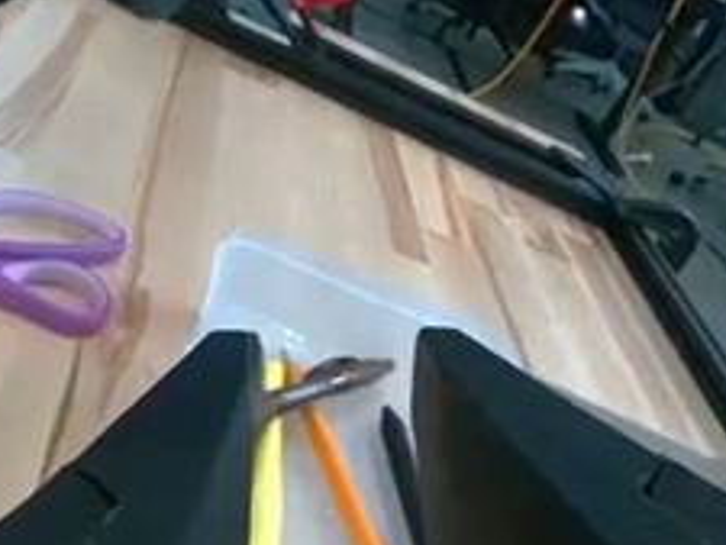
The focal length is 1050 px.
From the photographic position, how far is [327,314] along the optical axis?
0.446 m

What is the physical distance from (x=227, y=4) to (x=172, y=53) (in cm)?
7.6

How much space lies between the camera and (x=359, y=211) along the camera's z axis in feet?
2.010

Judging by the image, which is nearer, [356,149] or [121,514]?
[121,514]

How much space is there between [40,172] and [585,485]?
0.425m

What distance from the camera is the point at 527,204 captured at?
779 millimetres

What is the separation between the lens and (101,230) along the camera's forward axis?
1.459 feet

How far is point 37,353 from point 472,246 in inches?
13.99

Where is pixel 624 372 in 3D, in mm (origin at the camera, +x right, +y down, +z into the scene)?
(145, 55, 612)

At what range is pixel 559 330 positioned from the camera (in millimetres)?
616

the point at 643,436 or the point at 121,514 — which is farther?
the point at 643,436

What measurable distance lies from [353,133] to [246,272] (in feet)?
0.993

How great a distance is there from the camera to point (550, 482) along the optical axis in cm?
7.3

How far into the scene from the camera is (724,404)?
2.040 ft

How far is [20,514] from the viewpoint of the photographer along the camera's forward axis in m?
0.068

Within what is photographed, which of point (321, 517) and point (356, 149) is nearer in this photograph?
point (321, 517)

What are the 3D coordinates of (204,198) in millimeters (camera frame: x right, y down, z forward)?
(-81, -38, 526)

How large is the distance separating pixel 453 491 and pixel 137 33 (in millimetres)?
623

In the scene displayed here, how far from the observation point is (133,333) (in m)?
0.395

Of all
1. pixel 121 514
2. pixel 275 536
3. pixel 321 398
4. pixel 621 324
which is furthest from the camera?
pixel 621 324

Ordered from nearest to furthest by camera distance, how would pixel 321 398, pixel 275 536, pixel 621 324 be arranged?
pixel 275 536, pixel 321 398, pixel 621 324

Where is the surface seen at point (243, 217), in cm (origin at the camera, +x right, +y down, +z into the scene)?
(-6.2, -2.8, 53.1)

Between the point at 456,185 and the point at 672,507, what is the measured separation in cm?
67.2
